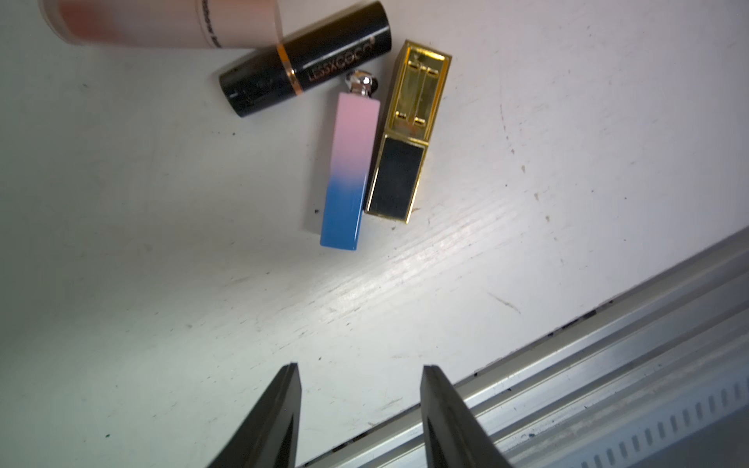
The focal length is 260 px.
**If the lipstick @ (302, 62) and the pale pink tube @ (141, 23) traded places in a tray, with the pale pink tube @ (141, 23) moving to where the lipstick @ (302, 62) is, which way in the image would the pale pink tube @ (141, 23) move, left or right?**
Right.

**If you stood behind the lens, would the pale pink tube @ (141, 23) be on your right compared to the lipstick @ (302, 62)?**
No.

